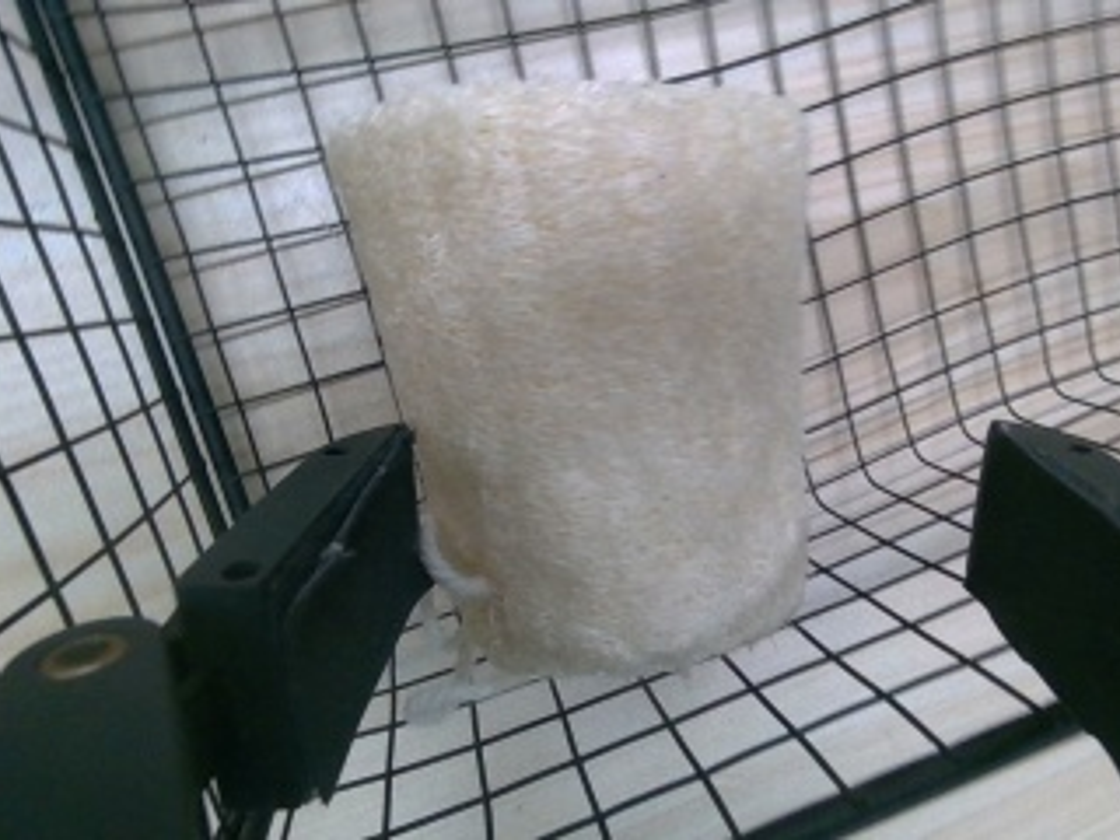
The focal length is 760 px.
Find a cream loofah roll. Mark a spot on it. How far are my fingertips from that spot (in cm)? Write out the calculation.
Where the fingertips would meet: at (688, 470), depth ≈ 11.4 cm
Cream loofah roll: at (575, 211), depth ≈ 7.3 cm
Forward = object depth − fingertip depth = 7.3 − 11.4 = -4.1 cm
Right of the fingertips ≈ -1.4 cm
Down from the fingertips ≈ -2.7 cm
Straight-line distance = √(forward² + right² + down²) = √((-4.1)² + (-1.4)² + (-2.7)²) = 5.1 cm
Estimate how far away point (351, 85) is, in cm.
13.3
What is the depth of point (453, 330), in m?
0.08
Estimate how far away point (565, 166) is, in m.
0.07
